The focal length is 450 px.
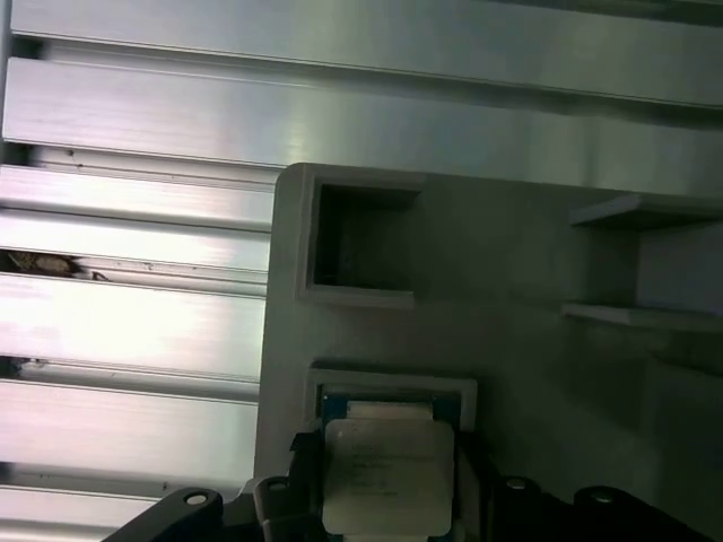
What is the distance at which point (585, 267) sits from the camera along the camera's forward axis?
0.533 ft

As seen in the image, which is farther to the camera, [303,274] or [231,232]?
[231,232]

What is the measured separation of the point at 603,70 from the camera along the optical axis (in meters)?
0.168

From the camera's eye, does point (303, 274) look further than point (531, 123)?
No

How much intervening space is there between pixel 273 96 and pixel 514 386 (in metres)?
0.139

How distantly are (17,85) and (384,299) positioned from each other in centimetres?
15.7

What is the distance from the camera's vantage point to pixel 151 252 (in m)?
0.167

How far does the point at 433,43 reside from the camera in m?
0.166

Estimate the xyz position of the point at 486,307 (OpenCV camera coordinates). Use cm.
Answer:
(4.5, 1.1, 16.2)

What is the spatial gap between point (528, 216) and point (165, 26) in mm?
151

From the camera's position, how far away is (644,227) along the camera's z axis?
0.505ft

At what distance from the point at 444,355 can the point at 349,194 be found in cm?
6.7

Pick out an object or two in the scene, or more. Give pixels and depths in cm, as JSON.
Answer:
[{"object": "cpu", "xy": [386, 472], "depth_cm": 14.2}]

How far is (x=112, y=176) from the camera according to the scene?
0.166 meters

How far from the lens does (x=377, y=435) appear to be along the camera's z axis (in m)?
0.143

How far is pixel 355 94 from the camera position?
0.544 feet

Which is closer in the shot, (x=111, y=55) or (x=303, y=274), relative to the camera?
(x=303, y=274)

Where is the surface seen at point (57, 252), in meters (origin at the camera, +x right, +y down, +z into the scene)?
(-0.114, -0.009, 0.166)
